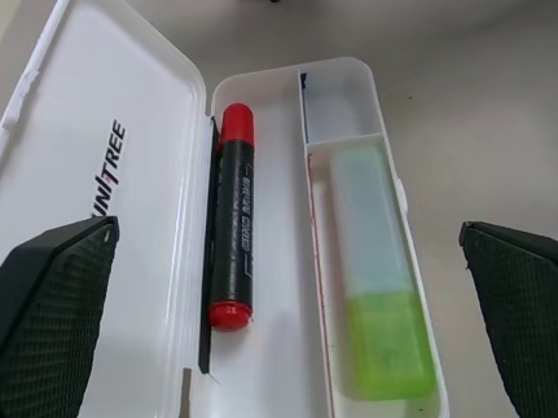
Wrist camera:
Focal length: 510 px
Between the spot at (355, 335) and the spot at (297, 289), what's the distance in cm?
3.3 cm
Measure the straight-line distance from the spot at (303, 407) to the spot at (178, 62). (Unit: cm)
17.4 cm
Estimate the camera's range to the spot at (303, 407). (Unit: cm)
18.6 cm
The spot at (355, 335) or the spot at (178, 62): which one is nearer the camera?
the spot at (355, 335)
